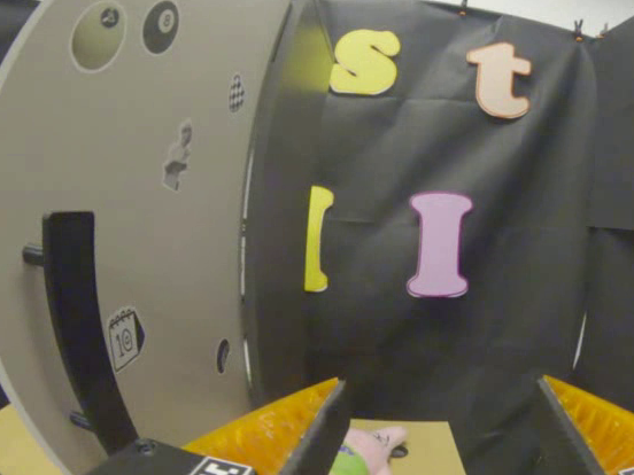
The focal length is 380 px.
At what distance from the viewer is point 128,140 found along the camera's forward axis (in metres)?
0.24

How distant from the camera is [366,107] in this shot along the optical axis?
3.148 feet

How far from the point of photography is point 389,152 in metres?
0.95

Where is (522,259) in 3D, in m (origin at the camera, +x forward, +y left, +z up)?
(0.903, -0.546, -0.068)

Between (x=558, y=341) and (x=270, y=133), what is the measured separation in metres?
0.97

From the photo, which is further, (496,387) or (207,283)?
(496,387)

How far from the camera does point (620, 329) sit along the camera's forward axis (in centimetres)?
67.5

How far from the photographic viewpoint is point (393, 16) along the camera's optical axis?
0.94m

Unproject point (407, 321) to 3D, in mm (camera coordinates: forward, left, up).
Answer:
(968, -235, -261)

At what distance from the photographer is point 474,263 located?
3.025 ft

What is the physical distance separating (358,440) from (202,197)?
58.9 centimetres

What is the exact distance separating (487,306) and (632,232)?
456 millimetres

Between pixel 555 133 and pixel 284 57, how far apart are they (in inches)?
32.37

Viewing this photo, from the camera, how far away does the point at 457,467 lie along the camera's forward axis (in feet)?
1.98

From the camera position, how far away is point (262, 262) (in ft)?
1.65

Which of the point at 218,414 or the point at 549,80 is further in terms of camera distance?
the point at 549,80

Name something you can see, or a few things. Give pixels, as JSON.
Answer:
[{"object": "pale cabinet door", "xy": [153, 166]}, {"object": "calendar-shaped sticker", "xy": [124, 337]}, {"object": "round black billiard-ball sticker", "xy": [159, 26]}]
